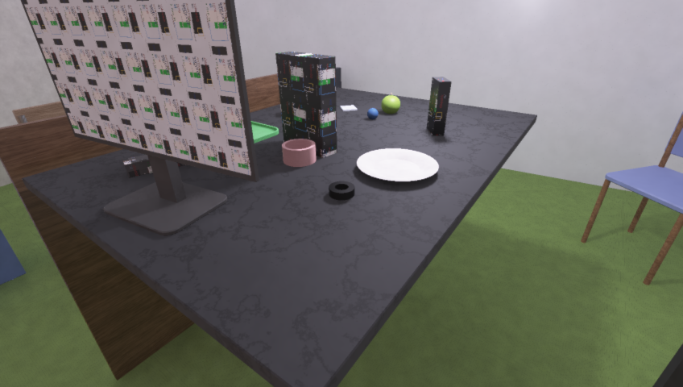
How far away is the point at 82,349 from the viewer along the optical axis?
1473 millimetres

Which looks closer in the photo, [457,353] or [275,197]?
[275,197]

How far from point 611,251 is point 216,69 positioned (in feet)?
7.917

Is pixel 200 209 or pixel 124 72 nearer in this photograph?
pixel 124 72

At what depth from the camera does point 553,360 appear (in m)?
1.404

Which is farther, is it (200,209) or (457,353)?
(457,353)

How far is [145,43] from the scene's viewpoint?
1.844ft

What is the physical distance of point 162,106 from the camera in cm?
61.0

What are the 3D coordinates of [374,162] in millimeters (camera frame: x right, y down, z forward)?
(90, -86, 938)

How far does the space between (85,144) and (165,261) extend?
0.715m

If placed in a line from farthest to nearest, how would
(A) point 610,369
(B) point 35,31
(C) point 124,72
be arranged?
(A) point 610,369, (B) point 35,31, (C) point 124,72

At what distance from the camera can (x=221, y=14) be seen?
18.49 inches

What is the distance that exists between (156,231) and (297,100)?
0.520 m

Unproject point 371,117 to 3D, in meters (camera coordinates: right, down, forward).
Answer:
(0.116, -0.291, 1.301)

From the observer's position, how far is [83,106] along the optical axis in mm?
731

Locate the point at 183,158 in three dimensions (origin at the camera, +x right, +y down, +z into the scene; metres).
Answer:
(-0.302, -0.067, 0.648)

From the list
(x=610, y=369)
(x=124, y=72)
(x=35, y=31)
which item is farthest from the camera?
(x=610, y=369)

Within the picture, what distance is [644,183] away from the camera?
70.71 inches

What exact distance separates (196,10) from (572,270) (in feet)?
7.063

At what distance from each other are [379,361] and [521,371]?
56.6 centimetres

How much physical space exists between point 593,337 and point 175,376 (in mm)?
1786

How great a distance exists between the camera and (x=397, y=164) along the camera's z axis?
3.044ft

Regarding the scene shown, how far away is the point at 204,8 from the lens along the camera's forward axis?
47.7 centimetres
